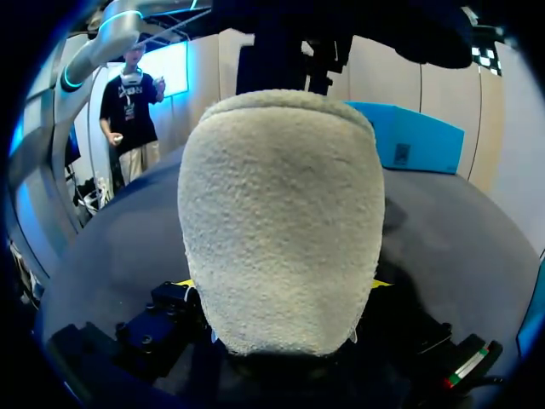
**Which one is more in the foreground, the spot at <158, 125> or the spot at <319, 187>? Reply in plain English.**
The spot at <319, 187> is nearer the lens.

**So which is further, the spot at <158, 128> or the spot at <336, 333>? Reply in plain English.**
That would be the spot at <158, 128>.

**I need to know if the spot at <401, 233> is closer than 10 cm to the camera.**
No.

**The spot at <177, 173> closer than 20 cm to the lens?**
No.

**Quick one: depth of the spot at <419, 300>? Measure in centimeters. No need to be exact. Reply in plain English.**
Estimated at 10 cm.

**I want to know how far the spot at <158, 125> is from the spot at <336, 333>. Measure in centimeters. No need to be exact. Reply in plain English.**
That's roughly 234 cm.

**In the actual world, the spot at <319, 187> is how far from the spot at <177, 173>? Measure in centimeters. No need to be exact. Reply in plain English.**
Roughly 41 cm in a straight line.

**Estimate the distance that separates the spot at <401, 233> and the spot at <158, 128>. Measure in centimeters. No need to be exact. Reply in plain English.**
234 cm or so.

